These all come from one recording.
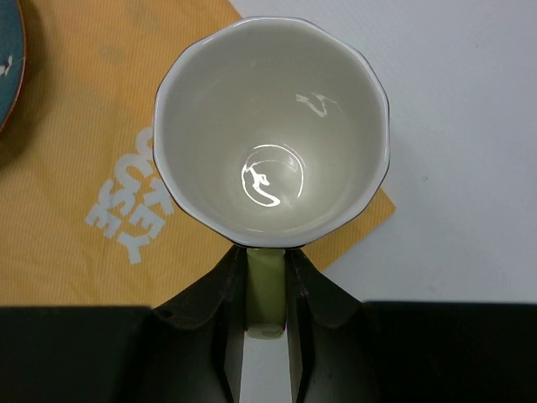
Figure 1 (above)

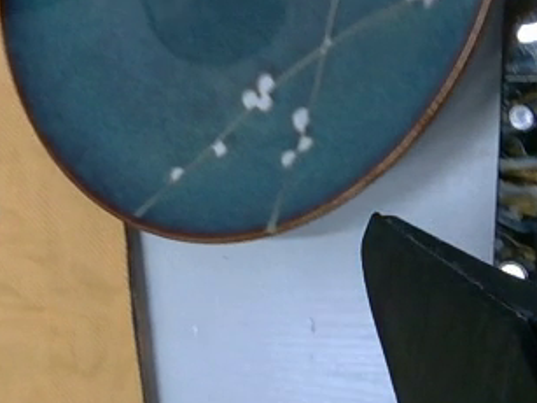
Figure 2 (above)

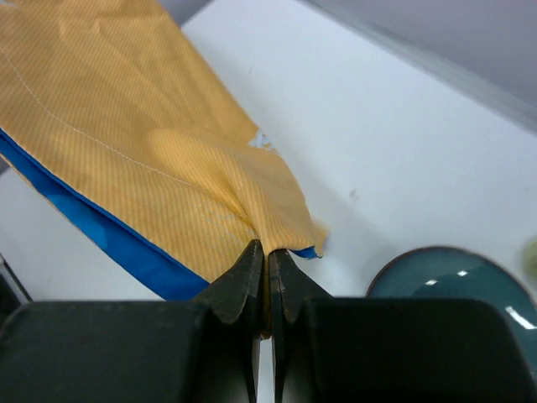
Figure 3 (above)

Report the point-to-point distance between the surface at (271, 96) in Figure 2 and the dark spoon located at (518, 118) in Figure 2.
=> I'd say 3.1 in.
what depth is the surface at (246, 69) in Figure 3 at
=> It's roughly 24.3 in from the lens.
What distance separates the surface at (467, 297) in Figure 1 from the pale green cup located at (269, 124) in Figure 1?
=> They're about 8.9 in apart.
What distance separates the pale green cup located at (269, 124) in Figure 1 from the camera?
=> About 5.2 in.
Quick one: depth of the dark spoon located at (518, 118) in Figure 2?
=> 8.1 in.
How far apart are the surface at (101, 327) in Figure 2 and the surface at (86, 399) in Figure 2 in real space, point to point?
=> About 1.5 in, straight-line.
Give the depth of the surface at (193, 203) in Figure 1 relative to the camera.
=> Roughly 4.5 in from the viewpoint.
